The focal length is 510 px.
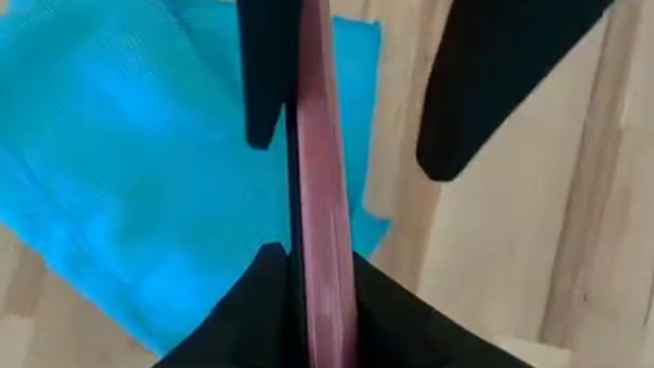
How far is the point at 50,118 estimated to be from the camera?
20.8 cm

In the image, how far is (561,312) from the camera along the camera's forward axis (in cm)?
27.7

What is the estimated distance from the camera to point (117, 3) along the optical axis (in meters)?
0.216

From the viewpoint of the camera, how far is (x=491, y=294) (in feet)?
0.885

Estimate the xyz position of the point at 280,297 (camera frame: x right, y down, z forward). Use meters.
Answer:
(-0.007, 0.017, 0.077)

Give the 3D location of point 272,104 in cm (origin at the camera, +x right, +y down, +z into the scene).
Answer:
(-0.9, -1.3, 8.5)

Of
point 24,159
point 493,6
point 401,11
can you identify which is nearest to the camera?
point 493,6

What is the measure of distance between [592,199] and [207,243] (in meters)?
0.202

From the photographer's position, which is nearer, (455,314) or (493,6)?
(493,6)

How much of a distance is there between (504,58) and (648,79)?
0.821 ft

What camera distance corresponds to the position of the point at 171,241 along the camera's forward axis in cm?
21.7

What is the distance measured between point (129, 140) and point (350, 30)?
121 millimetres

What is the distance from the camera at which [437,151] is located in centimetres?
9.6

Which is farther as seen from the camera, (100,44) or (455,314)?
(455,314)

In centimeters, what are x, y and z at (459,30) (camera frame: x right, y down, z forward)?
(2.4, -2.8, 9.5)

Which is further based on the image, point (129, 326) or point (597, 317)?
point (597, 317)

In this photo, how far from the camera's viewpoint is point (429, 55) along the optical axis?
266 millimetres

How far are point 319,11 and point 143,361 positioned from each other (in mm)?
205

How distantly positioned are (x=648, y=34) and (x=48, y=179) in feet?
1.029

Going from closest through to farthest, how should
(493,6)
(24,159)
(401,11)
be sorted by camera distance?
(493,6)
(24,159)
(401,11)

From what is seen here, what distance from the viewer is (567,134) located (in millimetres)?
280

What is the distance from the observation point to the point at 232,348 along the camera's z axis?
2.41 inches

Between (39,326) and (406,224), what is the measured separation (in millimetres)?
186
